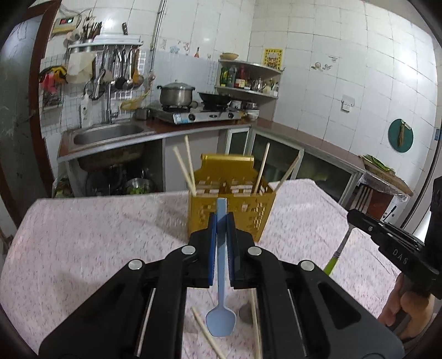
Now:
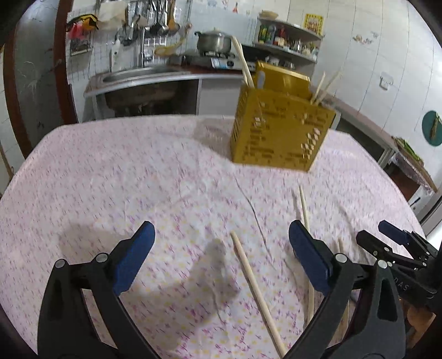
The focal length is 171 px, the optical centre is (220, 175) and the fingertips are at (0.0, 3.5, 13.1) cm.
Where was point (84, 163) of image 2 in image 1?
[70, 250]
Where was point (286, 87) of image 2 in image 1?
[230, 174]
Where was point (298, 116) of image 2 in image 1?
[239, 208]
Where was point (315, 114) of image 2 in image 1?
[255, 202]
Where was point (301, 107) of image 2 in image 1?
[241, 201]
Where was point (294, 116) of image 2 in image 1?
[236, 208]
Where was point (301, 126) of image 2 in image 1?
[243, 213]
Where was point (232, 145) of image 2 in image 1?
[188, 228]
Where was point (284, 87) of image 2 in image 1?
[228, 174]
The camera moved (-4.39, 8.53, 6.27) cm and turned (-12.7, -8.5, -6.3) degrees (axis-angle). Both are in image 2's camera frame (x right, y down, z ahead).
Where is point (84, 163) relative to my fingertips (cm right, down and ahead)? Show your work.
In image 1: (70, 250)
Lens distortion: too large to triangulate
Depth by eye ≈ 22.7 cm
Right of the camera ≈ -23.9 cm
Down from the camera ≈ -2.1 cm
From the fingertips = (right, down, depth) − fingertips = (-23.9, -2.1, 22.7) − (0.0, 3.5, 13.1) = (-23.9, -5.6, 9.6) cm
Between the fingers? no
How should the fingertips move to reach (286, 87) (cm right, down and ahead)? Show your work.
In image 1: (230, 174)
Lens distortion: too large to triangulate
Depth by eye ≈ 26.2 cm
Right of the camera ≈ 11.9 cm
Down from the camera ≈ -16.0 cm
From the fingertips = (right, down, depth) − fingertips = (11.9, -16.0, 26.2) − (0.0, 3.5, 13.1) = (11.9, -19.5, 13.1) cm
Between the fingers? no
